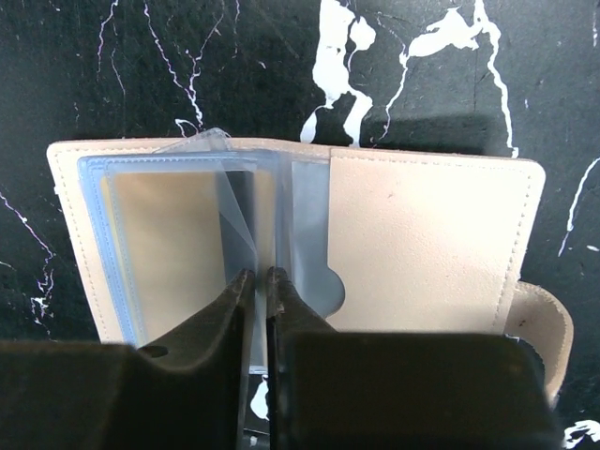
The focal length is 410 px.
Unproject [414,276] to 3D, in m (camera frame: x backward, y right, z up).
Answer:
(-0.146, 0.040, -0.018)

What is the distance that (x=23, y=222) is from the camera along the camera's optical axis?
0.159 meters

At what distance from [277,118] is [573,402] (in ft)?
0.563

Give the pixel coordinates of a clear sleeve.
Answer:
[243,216]

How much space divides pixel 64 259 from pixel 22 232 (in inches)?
0.78

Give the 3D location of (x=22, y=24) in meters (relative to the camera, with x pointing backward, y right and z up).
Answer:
(-0.126, -0.089, 0.065)

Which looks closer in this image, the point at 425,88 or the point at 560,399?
the point at 425,88

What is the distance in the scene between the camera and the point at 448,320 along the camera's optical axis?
0.151 m

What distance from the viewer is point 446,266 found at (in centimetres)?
14.2

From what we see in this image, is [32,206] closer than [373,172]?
No

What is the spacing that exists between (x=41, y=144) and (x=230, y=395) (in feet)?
0.395

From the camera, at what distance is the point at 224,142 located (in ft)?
0.447

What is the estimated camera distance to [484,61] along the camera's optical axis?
0.121 m

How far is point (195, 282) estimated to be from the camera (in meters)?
0.157

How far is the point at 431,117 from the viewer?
12.9 centimetres

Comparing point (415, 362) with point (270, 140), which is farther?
point (270, 140)

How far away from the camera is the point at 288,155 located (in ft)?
0.447

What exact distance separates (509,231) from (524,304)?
0.031m
